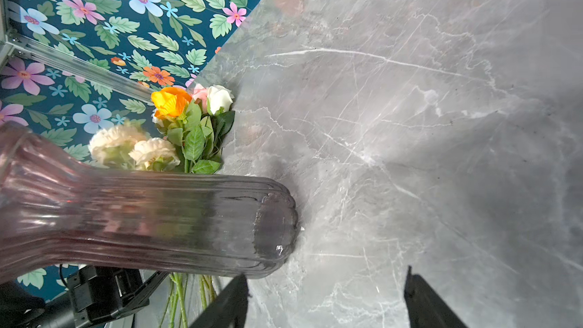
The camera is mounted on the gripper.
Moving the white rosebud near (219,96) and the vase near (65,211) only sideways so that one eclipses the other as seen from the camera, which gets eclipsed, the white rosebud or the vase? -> the white rosebud
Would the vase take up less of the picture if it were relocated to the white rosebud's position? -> yes
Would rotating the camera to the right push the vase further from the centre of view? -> yes
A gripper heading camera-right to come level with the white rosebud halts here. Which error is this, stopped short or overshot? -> overshot
